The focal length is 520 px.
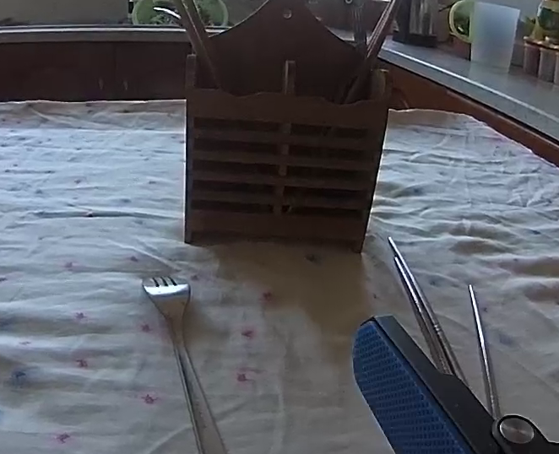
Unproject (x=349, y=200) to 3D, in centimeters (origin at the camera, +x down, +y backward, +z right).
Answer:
(-1.9, -39.0, 5.3)

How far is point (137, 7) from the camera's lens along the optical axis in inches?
58.93

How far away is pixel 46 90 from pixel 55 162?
36.47 inches

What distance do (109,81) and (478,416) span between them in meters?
1.39

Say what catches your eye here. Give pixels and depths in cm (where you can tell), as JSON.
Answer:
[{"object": "white floral cloth", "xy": [24, 257], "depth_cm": 32.9}, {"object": "steel fork", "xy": [193, 388], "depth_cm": 25.3}, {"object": "wooden slatted utensil holder", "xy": [283, 170], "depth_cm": 37.4}, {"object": "sink", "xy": [47, 25]}]

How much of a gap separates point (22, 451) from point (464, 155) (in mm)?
619

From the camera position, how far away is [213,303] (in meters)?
0.32

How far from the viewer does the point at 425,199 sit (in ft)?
1.70

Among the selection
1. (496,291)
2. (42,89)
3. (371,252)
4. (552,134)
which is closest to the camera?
(496,291)

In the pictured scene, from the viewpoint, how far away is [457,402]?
0.09 metres

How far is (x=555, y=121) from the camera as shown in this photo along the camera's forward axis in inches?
28.43

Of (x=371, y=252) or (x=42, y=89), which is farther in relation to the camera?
(x=42, y=89)

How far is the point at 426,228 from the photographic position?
0.46m

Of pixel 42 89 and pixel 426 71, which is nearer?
pixel 426 71

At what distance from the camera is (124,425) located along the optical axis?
0.724 ft

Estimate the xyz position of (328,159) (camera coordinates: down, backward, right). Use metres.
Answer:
(-0.048, -0.374, 0.036)

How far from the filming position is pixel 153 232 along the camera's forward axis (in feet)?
1.29

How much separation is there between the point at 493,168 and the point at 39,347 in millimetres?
573
